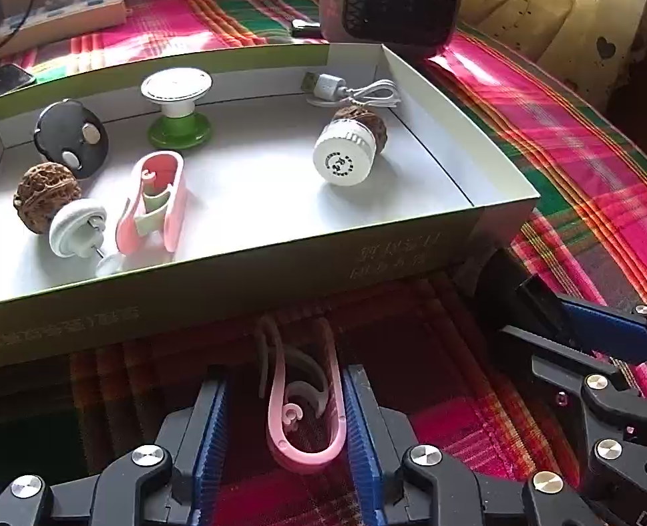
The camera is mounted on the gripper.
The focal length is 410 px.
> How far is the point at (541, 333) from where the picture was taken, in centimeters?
about 13.5cm
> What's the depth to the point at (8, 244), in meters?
about 0.140m
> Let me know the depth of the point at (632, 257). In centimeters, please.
about 20.7cm
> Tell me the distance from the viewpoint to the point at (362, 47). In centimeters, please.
about 23.2cm
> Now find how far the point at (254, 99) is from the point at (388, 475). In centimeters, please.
about 21.6cm
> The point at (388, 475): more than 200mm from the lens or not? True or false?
false
